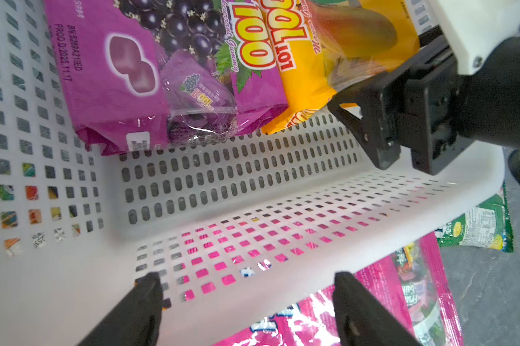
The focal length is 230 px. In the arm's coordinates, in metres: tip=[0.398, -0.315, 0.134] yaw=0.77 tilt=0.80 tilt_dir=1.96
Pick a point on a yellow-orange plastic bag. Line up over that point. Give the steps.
Yellow-orange plastic bag: at (341, 37)
Spot straight below the gripper: (228, 273)
Offset right in the image ≈ 0.097 m
Offset up in the image ≈ 0.160 m
Image right, in the arm's axes = (cos(yaw), sin(yaw)) = (cos(0.77), sin(0.77)) = (0.718, 0.696)
Image up, in the arm's axes = (-sin(yaw), cos(yaw)) = (-0.696, 0.718)
Move = offset right * image right + offset up * image up = 0.097 * (0.718, 0.696) + 0.160 * (-0.696, 0.718) = (-0.042, 0.182) m
Target = tip + move = (0.398, -0.315) + (-0.042, 0.182) = (0.356, -0.133) m
Length of the move = sqrt((-0.042)^2 + 0.182^2) = 0.187 m
Lined up before the move (within 0.02 m)? 0.187 >= 0.02, so no
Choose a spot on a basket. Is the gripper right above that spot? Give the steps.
Basket: at (233, 177)
Spot straight below the gripper: (228, 273)
Offset right in the image ≈ 0.030 m
Offset up in the image ≈ 0.058 m
Image right, in the arm's axes = (cos(yaw), sin(yaw)) = (cos(0.77), sin(0.77)) = (0.718, 0.696)
Image up, in the arm's axes = (-sin(yaw), cos(yaw)) = (-0.696, 0.718)
Move = offset right * image right + offset up * image up = 0.030 * (0.718, 0.696) + 0.058 * (-0.696, 0.718) = (-0.019, 0.063) m
Target = tip + move = (0.398, -0.315) + (-0.019, 0.063) = (0.379, -0.252) m
Length of the move = sqrt((-0.019)^2 + 0.063^2) = 0.066 m
Lined up (within 0.02 m)? 0.066 >= 0.02, so no
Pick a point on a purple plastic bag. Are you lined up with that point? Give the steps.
Purple plastic bag: at (132, 55)
Spot straight below the gripper: (228, 273)
Offset right in the image ≈ -0.057 m
Offset up in the image ≈ 0.117 m
Image right, in the arm's axes = (cos(yaw), sin(yaw)) = (cos(0.77), sin(0.77)) = (0.718, 0.696)
Image up, in the arm's axes = (-sin(yaw), cos(yaw)) = (-0.696, 0.718)
Move = offset right * image right + offset up * image up = -0.057 * (0.718, 0.696) + 0.117 * (-0.696, 0.718) = (-0.122, 0.044) m
Target = tip + move = (0.398, -0.315) + (-0.122, 0.044) = (0.276, -0.271) m
Length of the move = sqrt((-0.122)^2 + 0.044^2) = 0.130 m
Lined up (within 0.02 m)? 0.130 >= 0.02, so no
